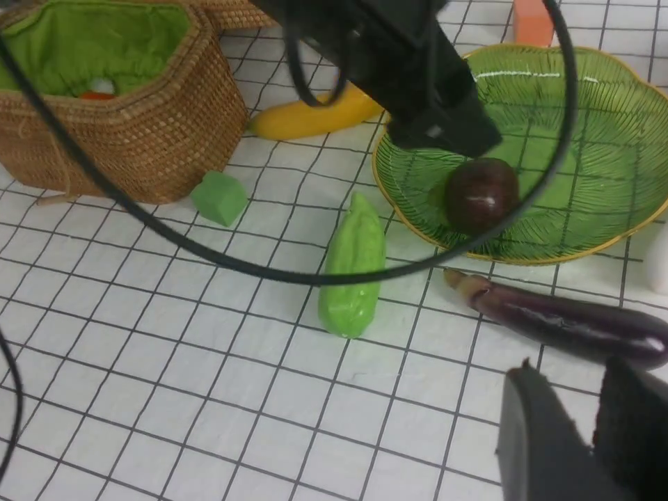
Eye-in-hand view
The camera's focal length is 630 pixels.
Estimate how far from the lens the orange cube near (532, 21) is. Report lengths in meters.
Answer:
0.631
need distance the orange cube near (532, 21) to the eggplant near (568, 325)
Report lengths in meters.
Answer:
0.337
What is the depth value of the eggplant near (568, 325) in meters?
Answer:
0.443
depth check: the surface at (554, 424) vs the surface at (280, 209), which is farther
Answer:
surface at (280, 209)
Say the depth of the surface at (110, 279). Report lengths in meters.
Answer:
0.593
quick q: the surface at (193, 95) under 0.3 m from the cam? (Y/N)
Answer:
N.
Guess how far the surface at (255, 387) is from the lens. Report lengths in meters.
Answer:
0.497
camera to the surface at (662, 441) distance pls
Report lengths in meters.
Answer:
0.087
